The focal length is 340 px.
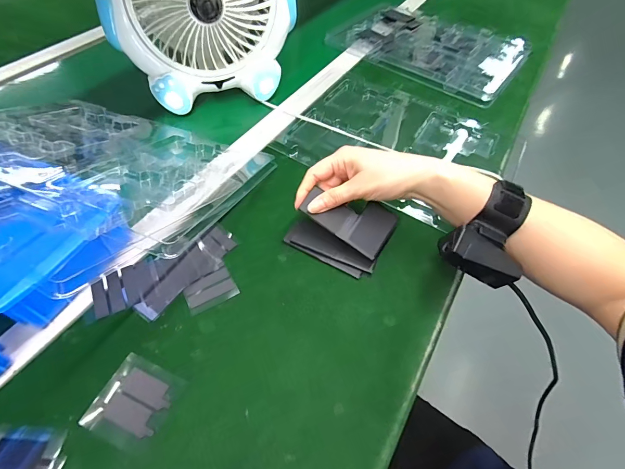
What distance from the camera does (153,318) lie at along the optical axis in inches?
12.90

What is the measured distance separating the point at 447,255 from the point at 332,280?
11.6 centimetres

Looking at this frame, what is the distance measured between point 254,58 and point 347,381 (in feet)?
1.508

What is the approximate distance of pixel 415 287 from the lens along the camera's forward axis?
0.362 metres

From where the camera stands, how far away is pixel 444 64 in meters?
0.632

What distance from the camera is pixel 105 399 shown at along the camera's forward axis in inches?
11.14

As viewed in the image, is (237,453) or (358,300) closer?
(237,453)

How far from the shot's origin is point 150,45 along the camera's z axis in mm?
438

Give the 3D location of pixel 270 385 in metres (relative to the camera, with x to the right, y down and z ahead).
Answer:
(-0.037, 0.131, 0.300)

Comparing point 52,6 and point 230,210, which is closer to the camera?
point 230,210

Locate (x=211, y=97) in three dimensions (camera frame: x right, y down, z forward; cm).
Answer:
(-16.8, -22.6, 54.6)

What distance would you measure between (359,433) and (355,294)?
0.123 m

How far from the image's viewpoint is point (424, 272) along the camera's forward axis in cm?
37.7

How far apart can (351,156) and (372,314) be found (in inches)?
6.31

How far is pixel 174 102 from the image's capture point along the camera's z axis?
492 mm

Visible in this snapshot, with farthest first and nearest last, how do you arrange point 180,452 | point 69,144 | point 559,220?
point 69,144
point 559,220
point 180,452

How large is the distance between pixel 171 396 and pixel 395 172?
0.927 ft

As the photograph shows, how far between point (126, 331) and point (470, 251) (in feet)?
1.068

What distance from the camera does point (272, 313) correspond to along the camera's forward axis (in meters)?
0.338

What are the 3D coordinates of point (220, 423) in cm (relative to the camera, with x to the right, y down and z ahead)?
(-7.6, 15.4, 28.0)

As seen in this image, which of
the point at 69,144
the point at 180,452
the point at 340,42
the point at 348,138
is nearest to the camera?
the point at 180,452

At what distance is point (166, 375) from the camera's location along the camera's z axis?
0.297 metres

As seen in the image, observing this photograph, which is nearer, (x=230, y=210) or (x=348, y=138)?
(x=230, y=210)
